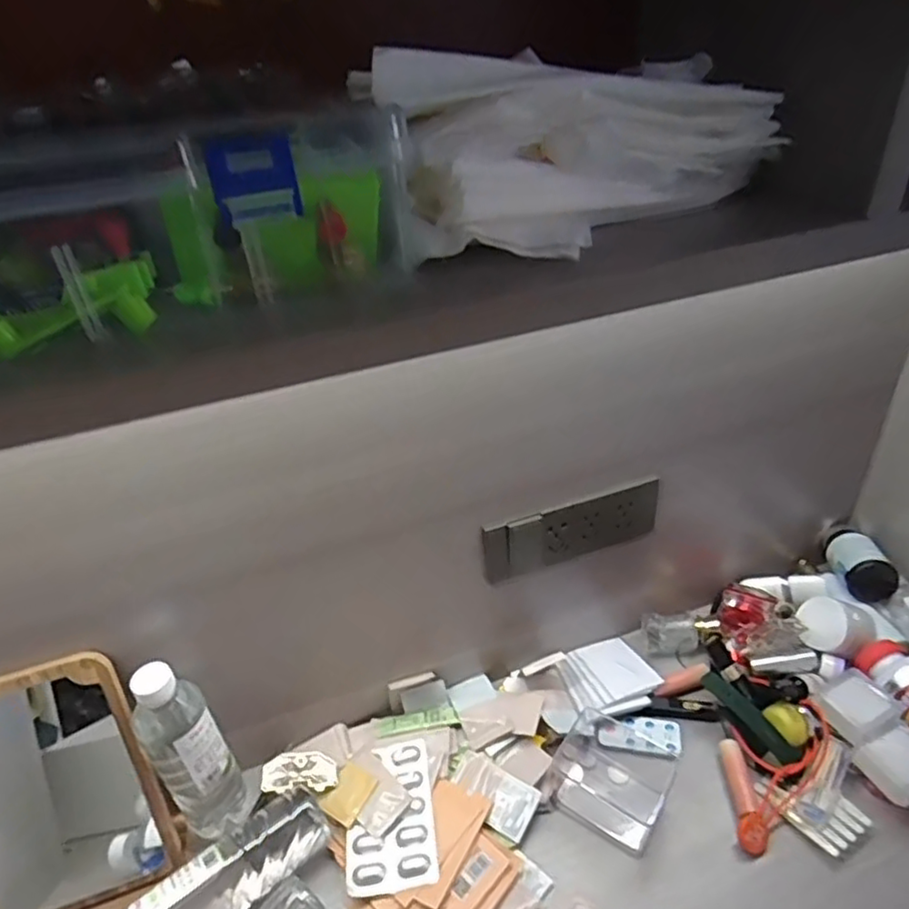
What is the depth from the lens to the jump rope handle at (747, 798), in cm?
61.8
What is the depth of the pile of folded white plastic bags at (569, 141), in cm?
26.5
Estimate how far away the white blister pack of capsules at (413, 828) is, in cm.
61.7
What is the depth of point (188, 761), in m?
0.558
